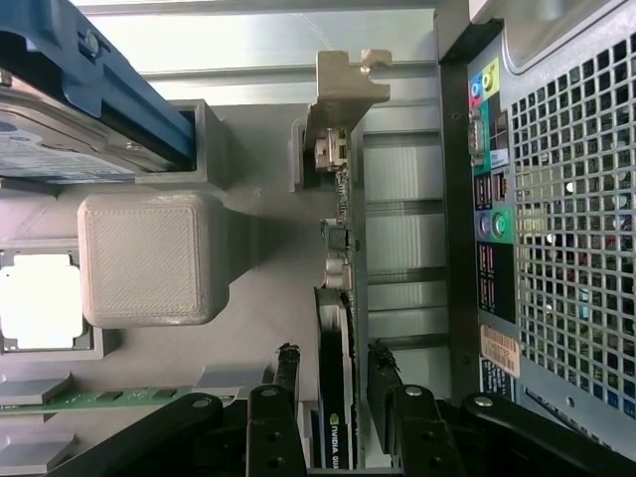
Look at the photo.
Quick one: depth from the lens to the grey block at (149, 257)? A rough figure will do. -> 0.08 m from the camera.
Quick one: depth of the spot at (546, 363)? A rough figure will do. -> 0.16 m from the camera.
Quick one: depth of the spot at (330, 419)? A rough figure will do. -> 0.15 m from the camera.
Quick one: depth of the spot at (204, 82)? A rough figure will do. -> 0.22 m from the camera.
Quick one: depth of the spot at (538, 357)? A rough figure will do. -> 0.16 m from the camera.
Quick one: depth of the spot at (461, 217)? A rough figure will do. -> 0.21 m from the camera.
